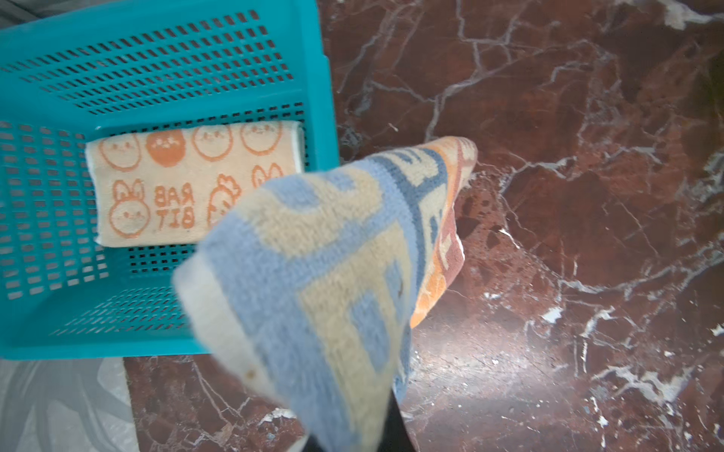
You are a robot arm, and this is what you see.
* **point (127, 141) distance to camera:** 0.295 m.
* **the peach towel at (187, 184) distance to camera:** 0.292 m.
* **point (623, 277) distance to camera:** 0.265 m.
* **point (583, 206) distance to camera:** 0.264 m.
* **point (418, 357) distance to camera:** 0.298 m.
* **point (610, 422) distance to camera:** 0.278 m.
